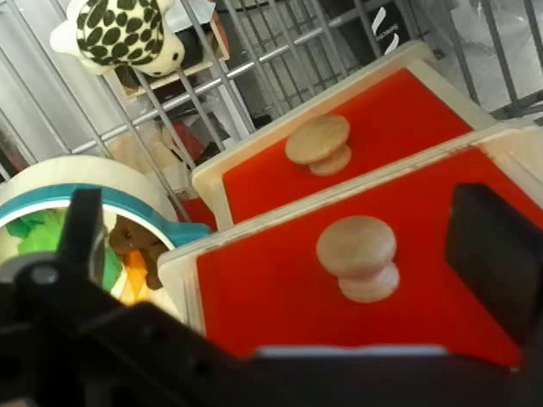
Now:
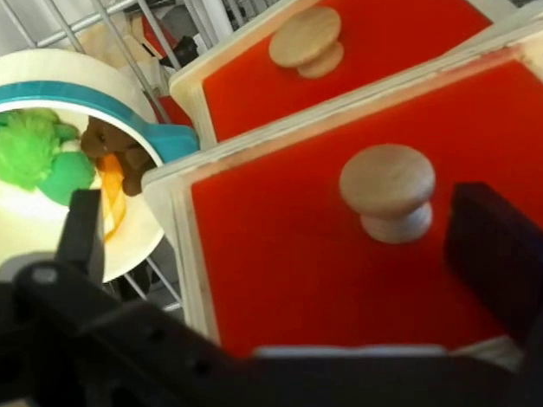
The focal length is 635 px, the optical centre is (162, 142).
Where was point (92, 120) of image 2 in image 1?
[119, 219]
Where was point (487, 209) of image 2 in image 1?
on the gripper
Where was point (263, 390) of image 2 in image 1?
on the gripper
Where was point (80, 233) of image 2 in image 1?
on the gripper
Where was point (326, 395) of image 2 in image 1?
on the gripper
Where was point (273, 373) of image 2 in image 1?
on the gripper
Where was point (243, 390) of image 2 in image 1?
on the gripper
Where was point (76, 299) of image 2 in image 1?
on the gripper
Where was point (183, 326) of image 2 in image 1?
on the gripper
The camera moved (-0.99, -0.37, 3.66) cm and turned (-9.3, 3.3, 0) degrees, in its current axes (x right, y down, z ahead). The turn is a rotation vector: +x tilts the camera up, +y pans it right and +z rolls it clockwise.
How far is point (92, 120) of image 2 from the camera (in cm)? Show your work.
Same point in image 1: (119, 219)
Lens distortion: small
Corrected for the turn = (119, 219) rotated by (9.3, -3.3, 0) degrees = (82, 116)
Parallax in x = 82 - 92 = -10 px
Pixels from centre = 82 - 162 = -80 px
Depth = (focal length × move right - pixels from centre × move ahead) / parallax = (635 × (-0.99) - (-80) × 3.66) / (-10) = (-628.65 - (-292.8)) / (-10) = -335.85 / (-10) = 33.6 cm
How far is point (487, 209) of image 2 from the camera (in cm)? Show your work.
Same point in image 1: it moves with the camera, so can't triangulate
Depth by eye ≈ 14.4 cm
